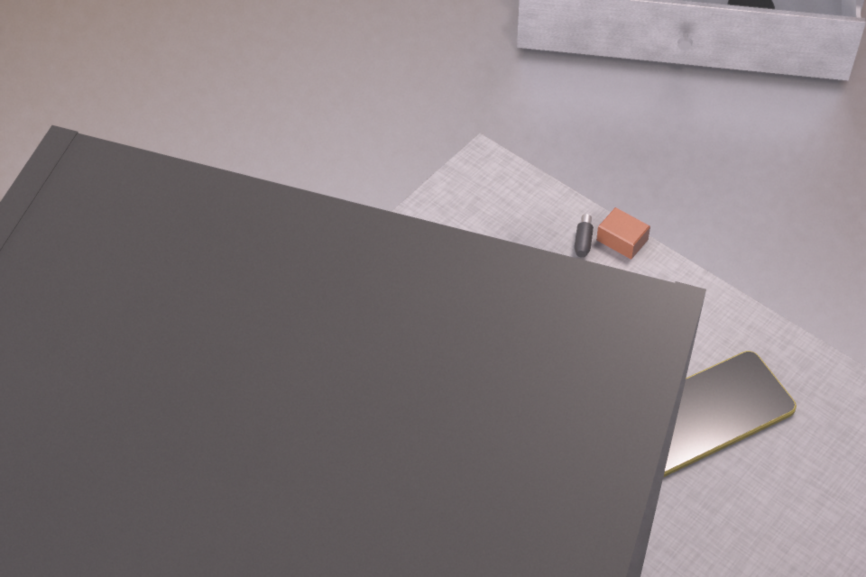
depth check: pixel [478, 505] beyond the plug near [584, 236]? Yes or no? No
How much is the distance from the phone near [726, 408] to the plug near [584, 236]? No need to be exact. Approximately 0.2 metres.
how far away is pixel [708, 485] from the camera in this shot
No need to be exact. Pixel [708, 485] sits about 1.3 metres away.
